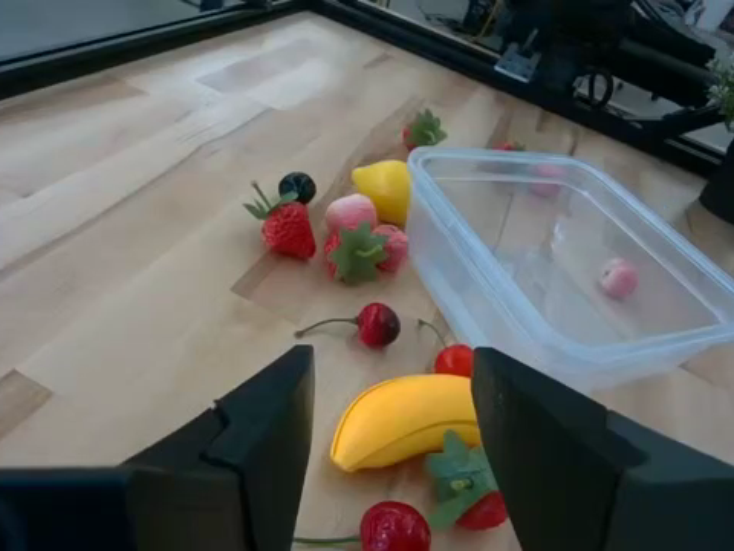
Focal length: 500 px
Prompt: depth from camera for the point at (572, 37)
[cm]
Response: 65 cm.

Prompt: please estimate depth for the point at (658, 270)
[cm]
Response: Approximately 35 cm.

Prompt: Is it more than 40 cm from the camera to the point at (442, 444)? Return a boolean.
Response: False

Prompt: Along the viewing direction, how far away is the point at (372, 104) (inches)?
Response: I'd estimate 17 in.

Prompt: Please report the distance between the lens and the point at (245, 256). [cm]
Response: Maybe 26 cm.

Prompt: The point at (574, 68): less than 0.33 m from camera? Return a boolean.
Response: False

